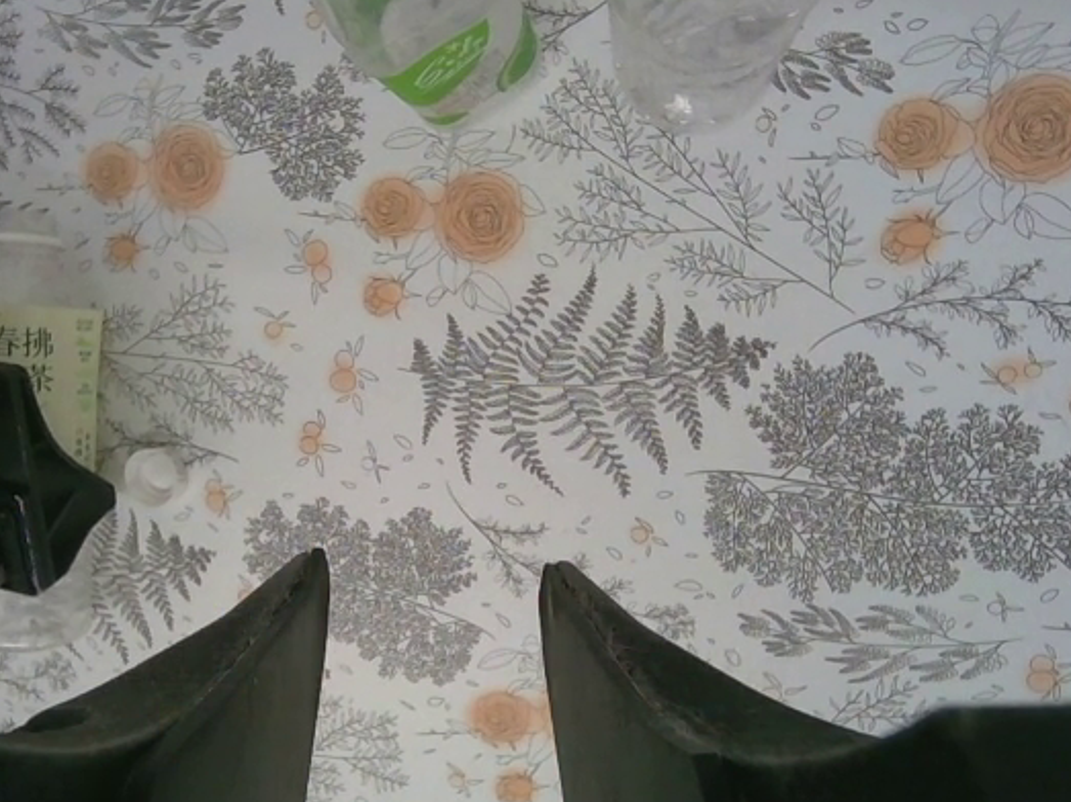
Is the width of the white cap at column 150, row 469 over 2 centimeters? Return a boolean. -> true
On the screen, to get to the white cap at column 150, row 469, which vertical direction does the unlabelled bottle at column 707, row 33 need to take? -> down
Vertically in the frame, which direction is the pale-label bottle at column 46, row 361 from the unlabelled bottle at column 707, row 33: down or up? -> down
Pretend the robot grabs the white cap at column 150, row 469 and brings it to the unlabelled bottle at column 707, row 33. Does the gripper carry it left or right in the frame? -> right
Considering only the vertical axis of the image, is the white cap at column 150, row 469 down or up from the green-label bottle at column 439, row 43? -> down
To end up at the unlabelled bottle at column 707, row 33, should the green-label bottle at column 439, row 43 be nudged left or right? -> right
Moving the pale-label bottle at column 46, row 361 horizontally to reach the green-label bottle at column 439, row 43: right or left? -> right
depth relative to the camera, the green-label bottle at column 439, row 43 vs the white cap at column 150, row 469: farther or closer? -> closer
